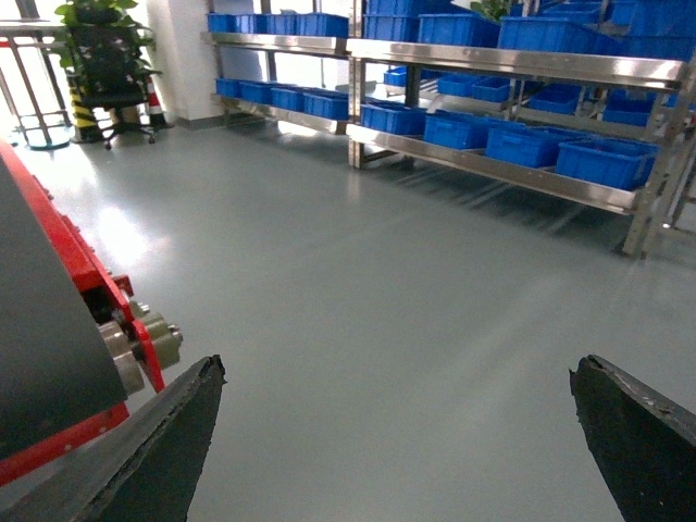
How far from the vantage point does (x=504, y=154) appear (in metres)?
2.408

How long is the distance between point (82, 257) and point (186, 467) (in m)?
0.603

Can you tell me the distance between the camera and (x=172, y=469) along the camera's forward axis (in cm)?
8.1

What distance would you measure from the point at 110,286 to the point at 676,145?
8.006 feet

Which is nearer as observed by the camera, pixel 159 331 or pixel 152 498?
pixel 152 498

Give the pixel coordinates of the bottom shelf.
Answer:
(489,170)

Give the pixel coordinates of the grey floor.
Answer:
[359, 283]

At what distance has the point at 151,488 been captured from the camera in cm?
7.3

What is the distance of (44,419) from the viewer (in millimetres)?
403

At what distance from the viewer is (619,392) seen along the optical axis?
0.280ft

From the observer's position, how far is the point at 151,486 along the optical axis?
7.3 centimetres

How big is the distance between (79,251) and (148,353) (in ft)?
0.798

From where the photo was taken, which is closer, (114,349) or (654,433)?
(654,433)

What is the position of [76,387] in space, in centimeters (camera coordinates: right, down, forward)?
(-26.9, 11.3, 41.9)

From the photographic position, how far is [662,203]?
2.081 m

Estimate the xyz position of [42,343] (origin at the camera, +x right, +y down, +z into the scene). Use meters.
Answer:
(-0.311, 0.073, 0.433)

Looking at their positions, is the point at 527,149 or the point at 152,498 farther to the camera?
the point at 527,149

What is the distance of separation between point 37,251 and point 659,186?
7.793 feet

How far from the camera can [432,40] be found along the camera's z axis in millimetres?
2503
